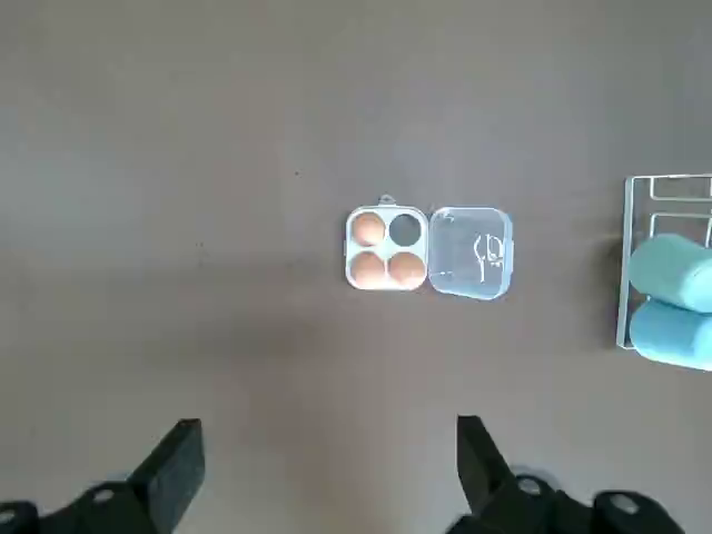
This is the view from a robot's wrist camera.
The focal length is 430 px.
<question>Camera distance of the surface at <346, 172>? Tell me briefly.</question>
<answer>The surface at <346, 172> sits 55.6 cm from the camera.</answer>
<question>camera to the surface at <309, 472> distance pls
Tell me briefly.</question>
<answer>From where the picture was taken, the surface at <309, 472> is about 60.2 cm away.</answer>
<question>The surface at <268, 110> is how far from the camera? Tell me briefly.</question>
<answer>From the lens, the surface at <268, 110> is about 54.5 cm away.</answer>
